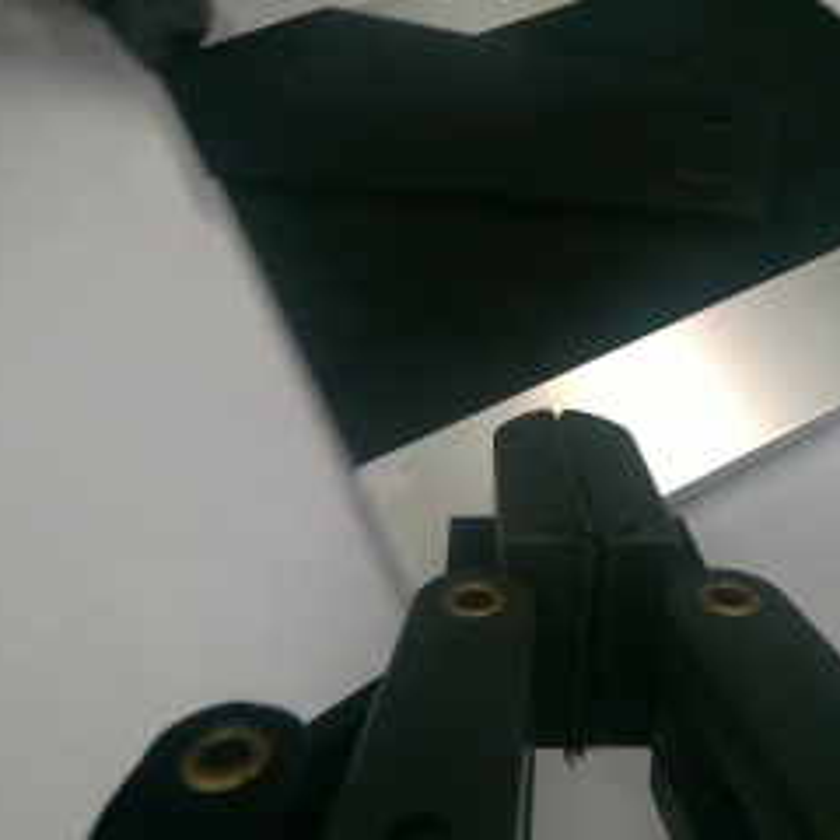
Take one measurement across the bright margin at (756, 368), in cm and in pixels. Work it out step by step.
True size ≈ 2.5 cm
Edge pixels: (726, 302), (787, 436)
Size in pixels = √((787 − 726)² + (436 − 302)²) = 147 px
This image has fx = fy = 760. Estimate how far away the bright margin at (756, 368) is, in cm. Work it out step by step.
Depth = focal length × true size / size in pixels = 760 × 2.5 / 147 = 12.9 cm
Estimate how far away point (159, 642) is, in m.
0.12
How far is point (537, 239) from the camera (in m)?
0.15
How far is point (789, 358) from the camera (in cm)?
12.7
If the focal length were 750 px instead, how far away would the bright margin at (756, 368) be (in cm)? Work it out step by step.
Depth = focal length × true size / size in pixels = 750 × 2.5 / 147 = 12.8 cm
